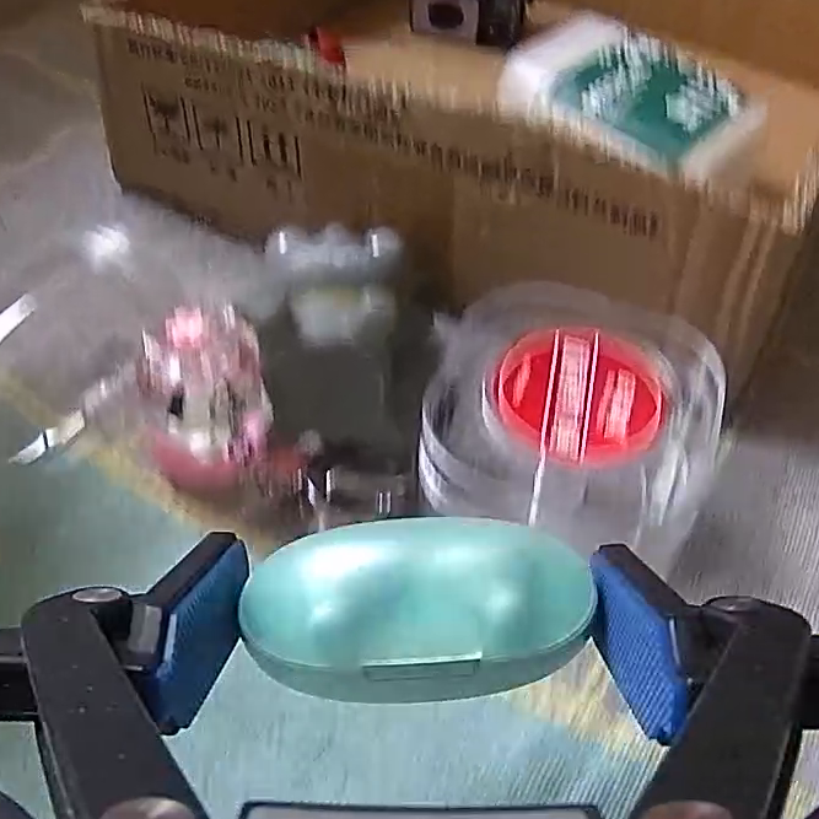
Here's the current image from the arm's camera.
Is a right pan the correct fix for the red lid being off-centre?
Options: no | yes
yes
Suppose someone pokes the red lid so it slides left in the picture; does it go toward the centre or away from the centre of the frame?
Options: toward the centre | away from the centre
toward the centre
